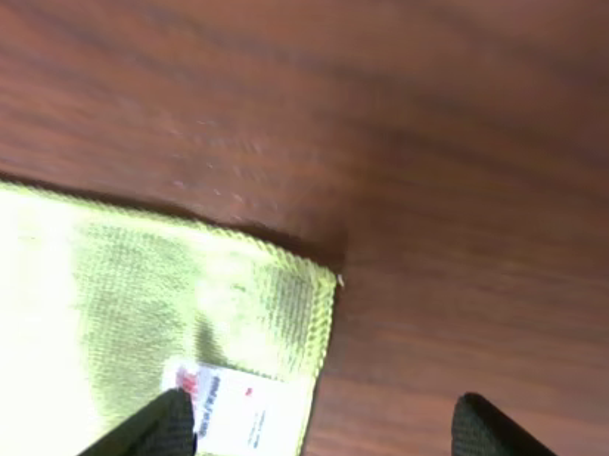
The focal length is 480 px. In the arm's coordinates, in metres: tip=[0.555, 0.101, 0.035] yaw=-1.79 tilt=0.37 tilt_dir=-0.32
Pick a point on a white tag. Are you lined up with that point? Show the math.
White tag: at (241, 421)
Spot straight below the gripper: (314, 367)
Error right in the image: about -0.021 m
Error up in the image: about -0.016 m
Image right, in the arm's axes = (cos(yaw), sin(yaw)) = (cos(-1.79), sin(-1.79)) = (-0.217, -0.976)
Image up, in the arm's axes = (-sin(yaw), cos(yaw)) = (0.976, -0.217)
Move = error right * image right + error up * image up = -0.021 * (-0.217, -0.976) + (-0.016) * (0.976, -0.217) = (-0.011, 0.024) m
Target = tip + move = (0.555, 0.101) + (-0.011, 0.024) = (0.544, 0.125) m
Length of the move = sqrt((-0.011)^2 + 0.024^2) = 0.026 m
Lined up (within 0.02 m)? 0.026 >= 0.02, so no
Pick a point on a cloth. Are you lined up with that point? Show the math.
Cloth: at (34, 292)
Spot straight below the gripper: (314, 367)
Error right in the image: about -0.078 m
Error up in the image: about 0.022 m
Image right, in the arm's axes = (cos(yaw), sin(yaw)) = (cos(-1.79), sin(-1.79)) = (-0.217, -0.976)
Image up, in the arm's axes = (-sin(yaw), cos(yaw)) = (0.976, -0.217)
Move = error right * image right + error up * image up = -0.078 * (-0.217, -0.976) + 0.022 * (0.976, -0.217) = (0.038, 0.071) m
Target = tip + move = (0.555, 0.101) + (0.038, 0.071) = (0.593, 0.172) m
Length of the move = sqrt(0.038^2 + 0.071^2) = 0.081 m
Lined up (within 0.02 m)? 0.081 >= 0.02, so no
